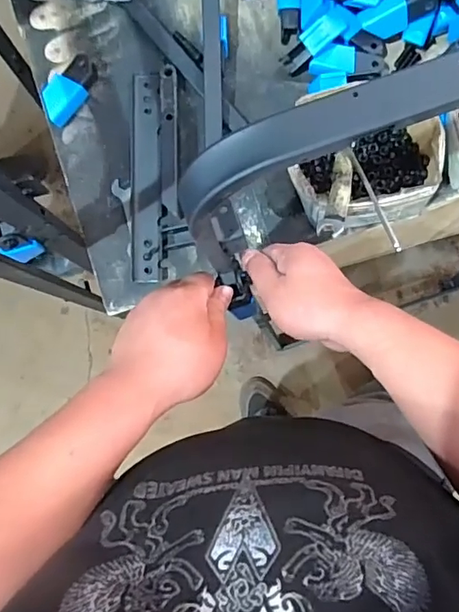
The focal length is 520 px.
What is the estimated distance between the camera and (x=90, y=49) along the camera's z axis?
64.2 centimetres

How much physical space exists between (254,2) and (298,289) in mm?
430

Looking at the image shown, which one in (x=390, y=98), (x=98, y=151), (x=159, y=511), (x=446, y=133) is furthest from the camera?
(x=98, y=151)

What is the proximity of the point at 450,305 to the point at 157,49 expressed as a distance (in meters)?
1.018

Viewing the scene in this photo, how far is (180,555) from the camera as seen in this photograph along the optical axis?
29.5cm

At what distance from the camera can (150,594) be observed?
0.278m

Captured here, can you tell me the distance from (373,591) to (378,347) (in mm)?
180

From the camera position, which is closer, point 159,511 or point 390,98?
point 390,98

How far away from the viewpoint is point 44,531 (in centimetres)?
34.9

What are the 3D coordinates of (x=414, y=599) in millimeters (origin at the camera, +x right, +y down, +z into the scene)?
(91, 141, 251)

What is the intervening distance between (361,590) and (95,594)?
13.8 cm

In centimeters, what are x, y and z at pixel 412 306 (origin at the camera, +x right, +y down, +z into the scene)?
(49.3, -0.1, 133.9)

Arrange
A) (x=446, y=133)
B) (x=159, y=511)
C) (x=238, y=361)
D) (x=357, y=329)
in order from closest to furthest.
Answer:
(x=159, y=511)
(x=357, y=329)
(x=446, y=133)
(x=238, y=361)

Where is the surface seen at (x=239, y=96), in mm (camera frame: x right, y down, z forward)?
(15, -260, 625)

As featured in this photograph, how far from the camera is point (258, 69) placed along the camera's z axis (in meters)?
0.620

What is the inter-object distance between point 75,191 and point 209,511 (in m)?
0.448

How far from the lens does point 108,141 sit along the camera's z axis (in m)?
0.634

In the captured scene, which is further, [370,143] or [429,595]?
[370,143]

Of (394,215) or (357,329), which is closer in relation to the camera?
(357,329)

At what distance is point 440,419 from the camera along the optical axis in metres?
0.356

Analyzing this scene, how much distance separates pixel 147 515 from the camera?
0.331 metres

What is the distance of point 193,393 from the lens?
16.12 inches
